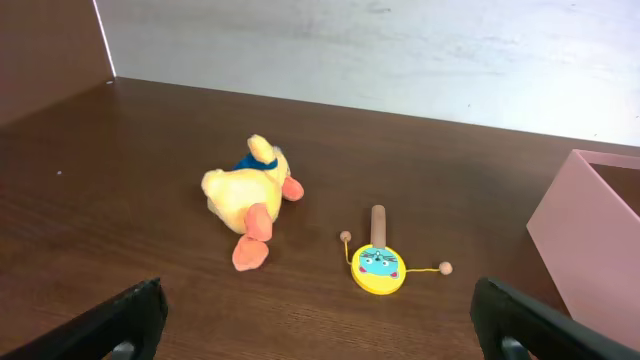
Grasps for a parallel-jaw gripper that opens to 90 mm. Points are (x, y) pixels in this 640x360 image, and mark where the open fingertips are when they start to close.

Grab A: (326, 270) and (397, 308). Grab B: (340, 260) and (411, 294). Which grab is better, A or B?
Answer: B

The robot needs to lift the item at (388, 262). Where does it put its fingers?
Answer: [[351, 243], [411, 258]]

